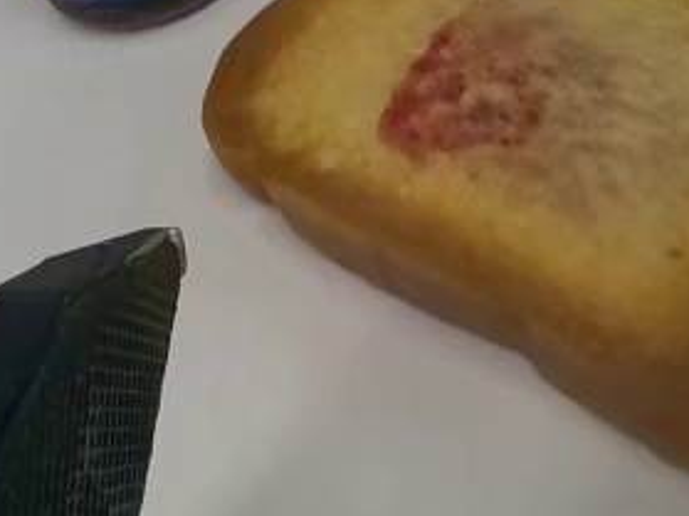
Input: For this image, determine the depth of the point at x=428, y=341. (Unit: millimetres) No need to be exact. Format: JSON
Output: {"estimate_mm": 191}
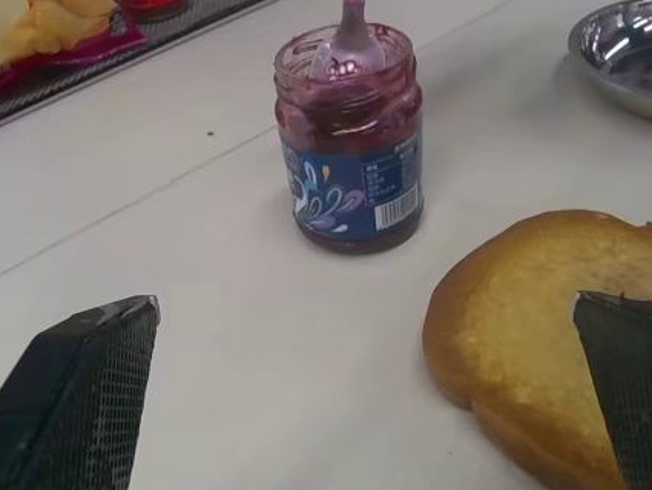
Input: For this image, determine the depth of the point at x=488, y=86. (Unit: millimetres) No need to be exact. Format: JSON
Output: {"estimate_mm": 361}
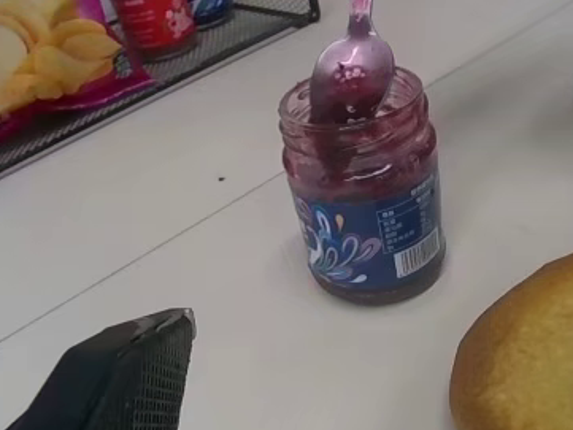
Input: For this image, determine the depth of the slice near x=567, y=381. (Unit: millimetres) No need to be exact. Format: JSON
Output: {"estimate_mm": 177}
